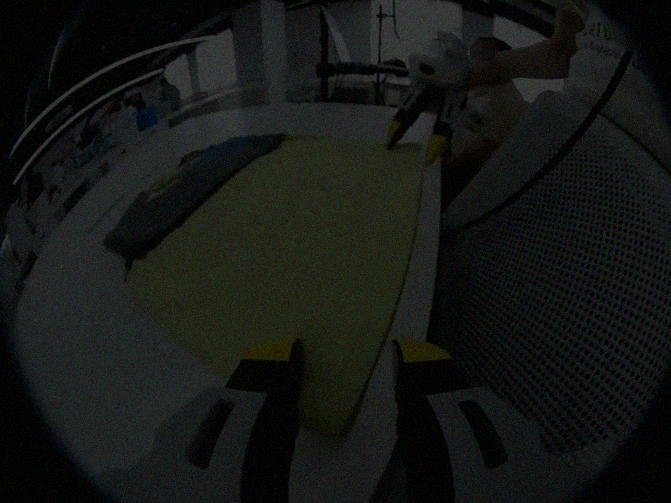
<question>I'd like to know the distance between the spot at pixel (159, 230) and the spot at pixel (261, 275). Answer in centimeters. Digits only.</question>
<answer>15.0</answer>
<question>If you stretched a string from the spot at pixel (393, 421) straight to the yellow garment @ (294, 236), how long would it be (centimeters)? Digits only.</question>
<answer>15.6</answer>
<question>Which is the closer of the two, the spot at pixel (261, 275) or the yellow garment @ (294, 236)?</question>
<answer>spot at pixel (261, 275)</answer>
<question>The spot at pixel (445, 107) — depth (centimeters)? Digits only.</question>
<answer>24.3</answer>
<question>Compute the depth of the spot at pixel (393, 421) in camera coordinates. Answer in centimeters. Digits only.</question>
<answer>8.9</answer>
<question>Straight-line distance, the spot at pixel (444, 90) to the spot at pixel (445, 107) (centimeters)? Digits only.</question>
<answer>3.2</answer>
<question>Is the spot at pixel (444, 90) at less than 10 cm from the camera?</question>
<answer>no</answer>
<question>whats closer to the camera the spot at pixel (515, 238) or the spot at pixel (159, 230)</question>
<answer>spot at pixel (515, 238)</answer>
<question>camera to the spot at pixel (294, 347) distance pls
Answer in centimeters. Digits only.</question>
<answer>9.5</answer>
